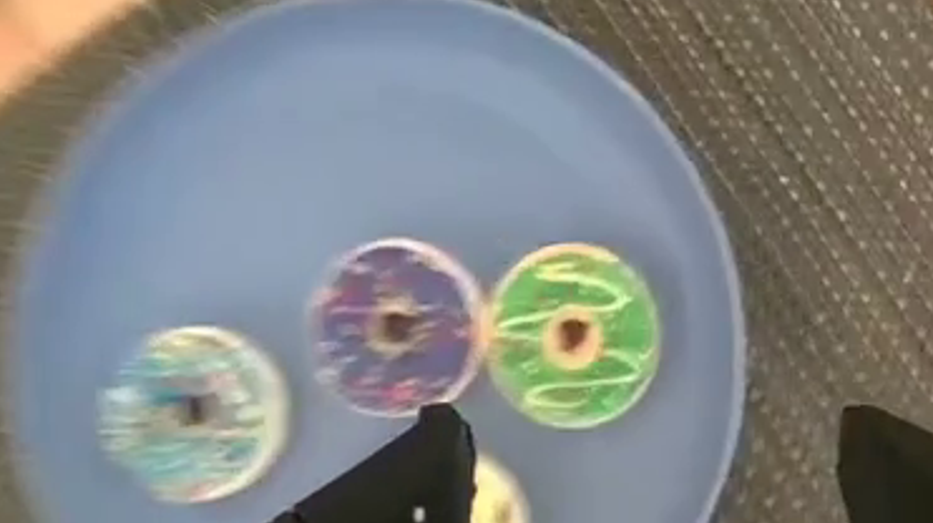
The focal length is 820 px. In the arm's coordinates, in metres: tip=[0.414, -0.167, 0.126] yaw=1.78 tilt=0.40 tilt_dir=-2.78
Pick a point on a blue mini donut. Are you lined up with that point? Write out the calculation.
Blue mini donut: at (194, 401)
Going straight down, the gripper lands at: (651, 389)
Offset right in the picture: about -0.122 m
Offset up in the picture: about -0.005 m
Picture right, in the arm's axes = (cos(yaw), sin(yaw)) = (cos(1.78), sin(1.78)) = (-0.208, 0.978)
Picture up, in the arm's axes = (-sin(yaw), cos(yaw)) = (-0.978, -0.208)
Move = offset right * picture right + offset up * picture up = -0.122 * (-0.208, 0.978) + (-0.005) * (-0.978, -0.208) = (0.030, -0.118) m
Target = tip + move = (0.414, -0.167) + (0.030, -0.118) = (0.444, -0.285) m
Length of the move = sqrt(0.030^2 + (-0.118)^2) = 0.122 m
Lined up (within 0.02 m)? 0.122 >= 0.02, so no
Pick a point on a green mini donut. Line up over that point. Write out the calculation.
Green mini donut: at (574, 343)
Going straight down, the gripper lands at: (651, 389)
Offset right in the picture: about -0.020 m
Offset up in the picture: about 0.011 m
Picture right, in the arm's axes = (cos(yaw), sin(yaw)) = (cos(1.78), sin(1.78)) = (-0.208, 0.978)
Picture up, in the arm's axes = (-sin(yaw), cos(yaw)) = (-0.978, -0.208)
Move = offset right * picture right + offset up * picture up = -0.020 * (-0.208, 0.978) + 0.011 * (-0.978, -0.208) = (-0.007, -0.022) m
Target = tip + move = (0.414, -0.167) + (-0.007, -0.022) = (0.407, -0.189) m
Length of the move = sqrt((-0.007)^2 + (-0.022)^2) = 0.023 m
Lined up before the move (within 0.02 m)? 0.023 >= 0.02, so no
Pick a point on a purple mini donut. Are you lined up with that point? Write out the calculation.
Purple mini donut: at (396, 300)
Going straight down, the gripper lands at: (651, 389)
Offset right in the picture: about -0.066 m
Offset up in the picture: about 0.022 m
Picture right, in the arm's axes = (cos(yaw), sin(yaw)) = (cos(1.78), sin(1.78)) = (-0.208, 0.978)
Picture up, in the arm's axes = (-sin(yaw), cos(yaw)) = (-0.978, -0.208)
Move = offset right * picture right + offset up * picture up = -0.066 * (-0.208, 0.978) + 0.022 * (-0.978, -0.208) = (-0.008, -0.069) m
Target = tip + move = (0.414, -0.167) + (-0.008, -0.069) = (0.406, -0.236) m
Length of the move = sqrt((-0.008)^2 + (-0.069)^2) = 0.069 m
Lined up (within 0.02 m)? 0.069 >= 0.02, so no
